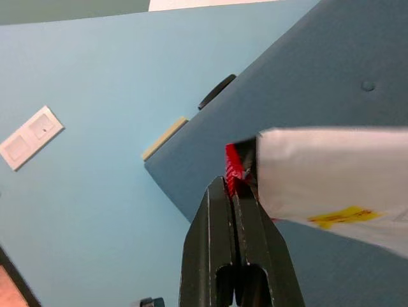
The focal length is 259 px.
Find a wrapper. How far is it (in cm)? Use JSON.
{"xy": [332, 182], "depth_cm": 9.9}
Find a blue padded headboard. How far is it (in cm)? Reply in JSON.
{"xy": [332, 76], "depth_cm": 56.0}
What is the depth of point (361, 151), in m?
0.09
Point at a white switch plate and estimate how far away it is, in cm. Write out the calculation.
Pixel: (32, 134)
Opposite edges: (4, 160), (54, 117)
Span in the image = √((54 − 4)² + (160 − 117)²) = 66 px
Physical span ≈ 17.2 cm
Distance = focal length × physical span / span in the image = 259 × 17.2 / 66 = 67.5 cm
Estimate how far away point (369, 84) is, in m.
0.55
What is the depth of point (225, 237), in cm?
7.2
